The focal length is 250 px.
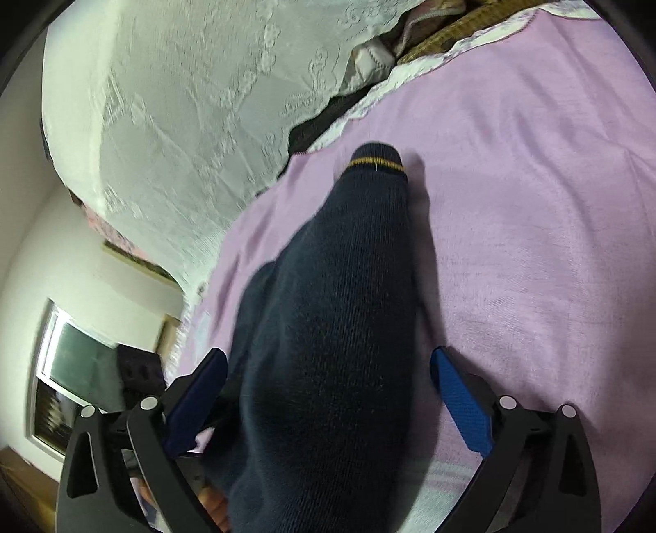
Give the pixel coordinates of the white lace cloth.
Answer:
(197,103)

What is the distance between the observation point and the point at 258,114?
1.338 ft

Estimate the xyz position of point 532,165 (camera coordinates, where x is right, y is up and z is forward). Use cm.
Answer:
(9.7, 5.4, 8.2)

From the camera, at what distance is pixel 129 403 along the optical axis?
5.54 inches

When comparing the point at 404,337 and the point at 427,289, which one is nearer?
the point at 404,337

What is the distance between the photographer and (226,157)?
513mm

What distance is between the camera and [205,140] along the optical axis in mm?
466

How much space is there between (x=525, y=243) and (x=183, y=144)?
66.4 cm

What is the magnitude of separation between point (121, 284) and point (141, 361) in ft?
5.595

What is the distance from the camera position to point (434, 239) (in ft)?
0.417

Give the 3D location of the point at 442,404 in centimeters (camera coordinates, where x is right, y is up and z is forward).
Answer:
(4.8, -5.4, 9.2)

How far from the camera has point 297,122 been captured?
419mm

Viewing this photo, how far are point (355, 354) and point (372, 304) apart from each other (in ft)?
0.069

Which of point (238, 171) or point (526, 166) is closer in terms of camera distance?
point (526, 166)

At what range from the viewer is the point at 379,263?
0.108 m

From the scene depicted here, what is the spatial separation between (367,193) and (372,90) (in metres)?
0.295

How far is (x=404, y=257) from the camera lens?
4.53 inches

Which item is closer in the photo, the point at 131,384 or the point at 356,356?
the point at 356,356
